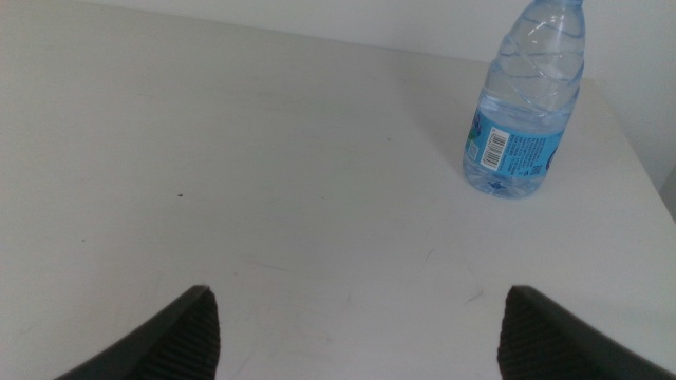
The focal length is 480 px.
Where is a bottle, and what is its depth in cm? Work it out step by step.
Position in the image: (533, 77)
Opposite edges: (486, 79), (572, 109)
Apparent size = √((572 − 486)² + (109 − 79)²) = 91 px
Physical size ≈ 6.1 cm
Depth = focal length × physical size / apparent size = 480 × 6.1 / 91 = 32.2 cm
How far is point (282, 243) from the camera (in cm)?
31.9
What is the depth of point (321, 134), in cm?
42.9
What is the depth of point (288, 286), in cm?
29.1
